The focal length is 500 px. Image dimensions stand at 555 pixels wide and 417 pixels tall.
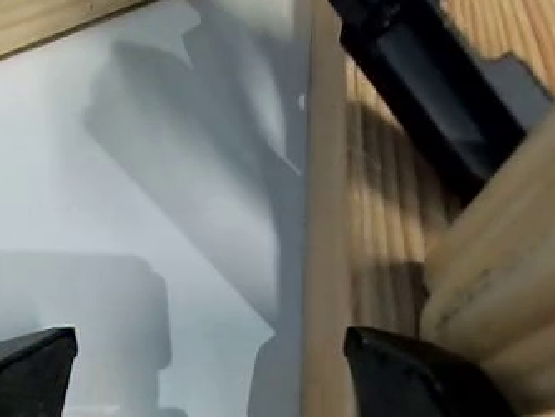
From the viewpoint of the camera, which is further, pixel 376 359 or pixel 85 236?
pixel 85 236

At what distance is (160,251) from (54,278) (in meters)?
0.028

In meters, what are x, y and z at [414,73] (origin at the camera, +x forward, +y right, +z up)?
(0.128, 0.031, 0.030)

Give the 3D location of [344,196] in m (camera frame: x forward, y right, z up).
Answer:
(0.132, 0.017, 0.002)

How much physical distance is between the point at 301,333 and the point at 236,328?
0.056 feet

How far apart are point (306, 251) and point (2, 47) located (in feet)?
0.360

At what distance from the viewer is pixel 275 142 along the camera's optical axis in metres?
0.170

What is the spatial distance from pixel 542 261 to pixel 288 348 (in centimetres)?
6.7

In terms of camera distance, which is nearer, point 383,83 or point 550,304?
point 550,304

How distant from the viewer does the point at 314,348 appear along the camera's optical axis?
0.118 meters

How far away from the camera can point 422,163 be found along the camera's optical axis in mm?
142

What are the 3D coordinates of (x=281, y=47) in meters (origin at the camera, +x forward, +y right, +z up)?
(0.202, 0.001, 0.058)

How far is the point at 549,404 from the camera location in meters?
0.075

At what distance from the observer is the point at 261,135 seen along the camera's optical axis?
0.561 feet

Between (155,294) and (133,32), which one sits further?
(133,32)

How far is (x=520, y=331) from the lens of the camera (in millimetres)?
80

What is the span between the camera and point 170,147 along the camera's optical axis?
15.8 cm

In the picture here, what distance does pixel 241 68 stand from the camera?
0.189 m

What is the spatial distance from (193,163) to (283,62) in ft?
0.203

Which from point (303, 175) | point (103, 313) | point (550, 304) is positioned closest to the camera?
point (550, 304)

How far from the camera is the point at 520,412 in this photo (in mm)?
81

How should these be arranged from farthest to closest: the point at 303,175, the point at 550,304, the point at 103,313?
the point at 303,175 > the point at 103,313 > the point at 550,304

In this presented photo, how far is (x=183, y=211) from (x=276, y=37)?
0.301ft
